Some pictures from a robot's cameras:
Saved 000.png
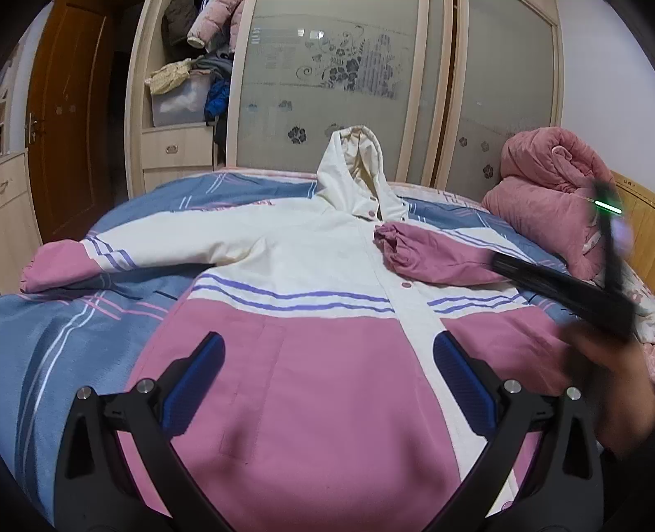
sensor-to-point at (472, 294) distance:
349 millimetres
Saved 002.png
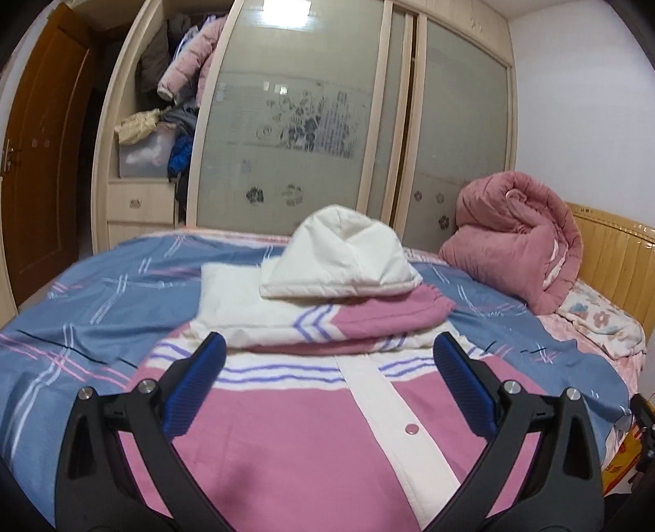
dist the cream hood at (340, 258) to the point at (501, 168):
1523 millimetres
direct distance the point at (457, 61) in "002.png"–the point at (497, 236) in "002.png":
1105 millimetres
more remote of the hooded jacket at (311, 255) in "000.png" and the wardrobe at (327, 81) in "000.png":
the wardrobe
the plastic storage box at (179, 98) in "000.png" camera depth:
864 millimetres
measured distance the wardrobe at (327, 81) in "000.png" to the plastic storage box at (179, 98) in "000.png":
715 millimetres
